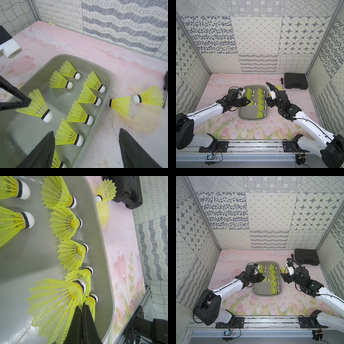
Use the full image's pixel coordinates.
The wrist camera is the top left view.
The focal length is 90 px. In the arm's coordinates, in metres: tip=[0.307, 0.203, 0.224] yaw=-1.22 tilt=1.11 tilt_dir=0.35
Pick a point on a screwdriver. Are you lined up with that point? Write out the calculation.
Screwdriver: pixel (167, 85)
Going straight down, the gripper lands at: (87, 148)
Offset right in the image ≈ 0.289 m
Offset up in the image ≈ 0.180 m
Image right, in the arm's axes = (cos(yaw), sin(yaw)) = (cos(-1.22), sin(-1.22)) = (0.344, -0.939)
Image up, in the arm's axes = (-sin(yaw), cos(yaw)) = (0.939, 0.344)
Move = offset right × image right + offset up × image up = 0.289 × (0.344, -0.939) + 0.180 × (0.939, 0.344) = (0.268, -0.209) m
Target = tip + move = (0.307, 0.203) + (0.268, -0.209) = (0.575, -0.006) m
Distance to move = √(0.268² + (-0.209)²) = 0.340 m
Lined up (within 0.02 m)? 0.340 ≥ 0.02, so no
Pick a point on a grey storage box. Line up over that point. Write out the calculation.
Grey storage box: pixel (11, 130)
Going straight down, the gripper lands at: (87, 148)
Offset right in the image ≈ -0.234 m
Offset up in the image ≈ 0.044 m
Image right, in the arm's axes = (cos(yaw), sin(yaw)) = (cos(-1.22), sin(-1.22)) = (0.344, -0.939)
Image up, in the arm's axes = (-sin(yaw), cos(yaw)) = (0.939, 0.344)
Move = offset right × image right + offset up × image up = -0.234 × (0.344, -0.939) + 0.044 × (0.939, 0.344) = (-0.039, 0.235) m
Target = tip + move = (0.307, 0.203) + (-0.039, 0.235) = (0.268, 0.438) m
Distance to move = √((-0.039)² + 0.235²) = 0.238 m
Lined up already (within 0.02 m)? 0.238 ≥ 0.02, so no
